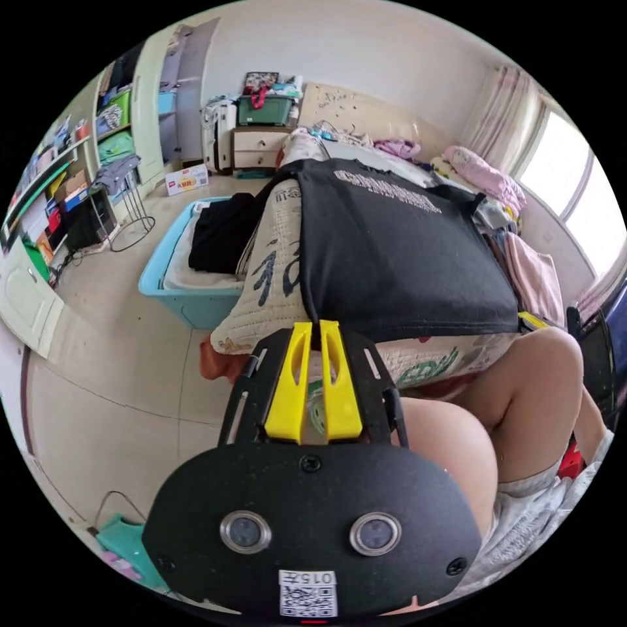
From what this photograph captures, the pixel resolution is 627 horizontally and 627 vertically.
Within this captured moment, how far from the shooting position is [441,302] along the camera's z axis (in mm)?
231

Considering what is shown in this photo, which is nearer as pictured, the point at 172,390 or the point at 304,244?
the point at 304,244

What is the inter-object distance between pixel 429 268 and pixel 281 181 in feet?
1.378

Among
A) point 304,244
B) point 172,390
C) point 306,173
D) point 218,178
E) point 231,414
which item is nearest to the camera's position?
point 231,414

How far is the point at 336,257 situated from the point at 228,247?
421mm

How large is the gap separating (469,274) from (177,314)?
0.807 metres

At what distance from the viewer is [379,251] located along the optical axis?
0.828 ft

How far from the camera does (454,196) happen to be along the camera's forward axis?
53.4 cm

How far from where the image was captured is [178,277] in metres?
0.462

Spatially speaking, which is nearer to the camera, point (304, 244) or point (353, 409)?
point (353, 409)

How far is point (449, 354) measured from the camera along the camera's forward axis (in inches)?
11.27

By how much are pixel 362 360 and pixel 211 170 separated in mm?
2200

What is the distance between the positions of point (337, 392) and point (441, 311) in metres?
0.235

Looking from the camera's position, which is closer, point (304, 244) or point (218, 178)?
point (304, 244)

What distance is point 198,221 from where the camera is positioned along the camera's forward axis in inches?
21.65

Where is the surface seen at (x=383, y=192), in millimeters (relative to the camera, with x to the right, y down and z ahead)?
(188, -351, 418)

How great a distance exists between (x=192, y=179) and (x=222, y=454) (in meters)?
1.990

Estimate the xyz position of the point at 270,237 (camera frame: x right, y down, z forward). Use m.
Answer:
(-0.073, -0.128, 0.269)

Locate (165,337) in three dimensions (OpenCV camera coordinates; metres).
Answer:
(-0.599, 0.077, 0.583)

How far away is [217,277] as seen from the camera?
1.607 ft

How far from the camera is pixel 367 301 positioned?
0.207m

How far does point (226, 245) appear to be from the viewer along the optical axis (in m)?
0.498

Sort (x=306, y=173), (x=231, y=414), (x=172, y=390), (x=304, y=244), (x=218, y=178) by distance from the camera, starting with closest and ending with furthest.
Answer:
1. (x=231, y=414)
2. (x=304, y=244)
3. (x=306, y=173)
4. (x=172, y=390)
5. (x=218, y=178)
